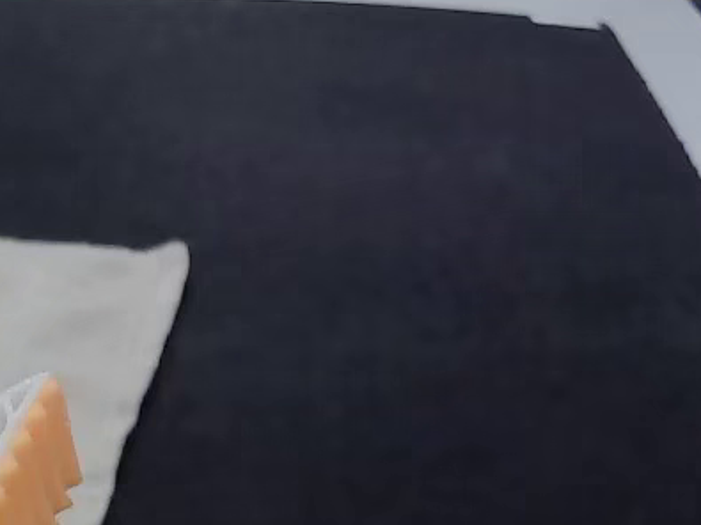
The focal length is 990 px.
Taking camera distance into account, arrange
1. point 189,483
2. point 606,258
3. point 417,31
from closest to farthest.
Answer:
point 189,483 → point 606,258 → point 417,31

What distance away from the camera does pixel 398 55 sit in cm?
76.2

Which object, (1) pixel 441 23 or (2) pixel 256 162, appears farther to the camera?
(1) pixel 441 23

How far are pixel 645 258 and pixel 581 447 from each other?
0.165m

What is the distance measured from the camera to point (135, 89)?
68.1 centimetres

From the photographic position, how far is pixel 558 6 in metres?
0.912

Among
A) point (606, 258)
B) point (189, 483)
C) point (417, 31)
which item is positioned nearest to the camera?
point (189, 483)

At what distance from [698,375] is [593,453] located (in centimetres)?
7.9

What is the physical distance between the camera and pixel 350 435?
38.4 cm

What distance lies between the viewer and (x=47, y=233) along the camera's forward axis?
1.659 feet

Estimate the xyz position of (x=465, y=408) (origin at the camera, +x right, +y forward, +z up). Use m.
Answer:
(0.047, 0.400, -0.061)

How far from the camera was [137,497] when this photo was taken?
13.73 inches

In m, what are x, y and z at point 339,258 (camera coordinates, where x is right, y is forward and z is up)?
(-0.005, 0.498, 0.002)

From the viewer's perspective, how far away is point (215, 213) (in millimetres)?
532

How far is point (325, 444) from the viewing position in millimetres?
379

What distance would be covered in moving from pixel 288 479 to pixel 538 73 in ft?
1.555

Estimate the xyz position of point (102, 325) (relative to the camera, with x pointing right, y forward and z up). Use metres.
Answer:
(-0.115, 0.436, -0.029)

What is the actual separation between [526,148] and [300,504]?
1.133ft

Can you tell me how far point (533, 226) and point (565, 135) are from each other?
13.4cm

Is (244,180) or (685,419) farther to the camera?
(244,180)

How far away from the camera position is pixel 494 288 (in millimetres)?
480

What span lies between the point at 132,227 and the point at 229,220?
54mm

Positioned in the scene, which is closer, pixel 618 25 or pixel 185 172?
pixel 185 172
